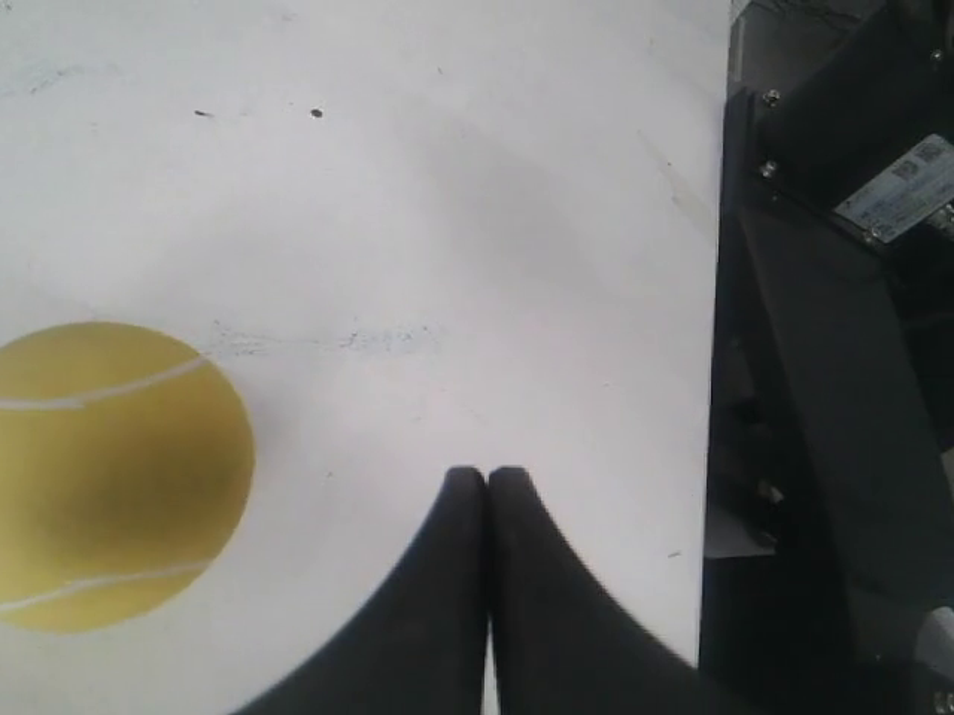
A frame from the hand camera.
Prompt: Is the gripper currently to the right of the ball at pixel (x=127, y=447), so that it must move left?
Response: yep

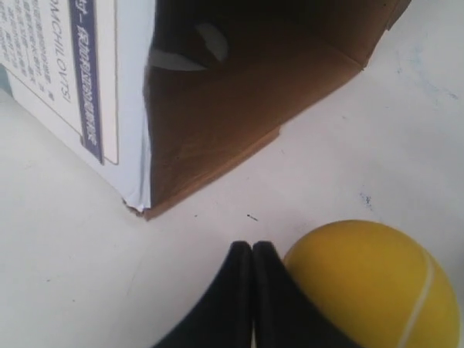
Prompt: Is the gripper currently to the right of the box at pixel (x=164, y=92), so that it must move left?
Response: yep

